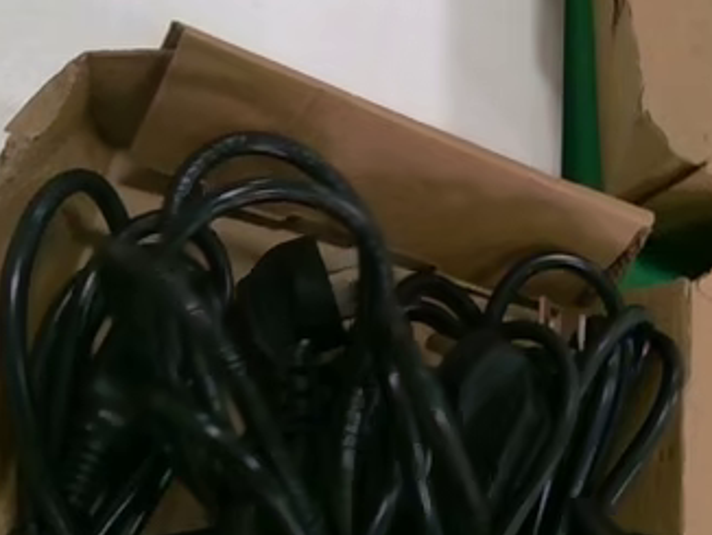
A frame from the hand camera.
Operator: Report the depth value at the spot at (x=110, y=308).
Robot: Approximately 239mm.
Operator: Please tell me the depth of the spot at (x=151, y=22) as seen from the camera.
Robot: Approximately 303mm.
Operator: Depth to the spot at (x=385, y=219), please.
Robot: Approximately 291mm.
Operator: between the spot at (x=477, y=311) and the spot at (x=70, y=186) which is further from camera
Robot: The spot at (x=477, y=311).
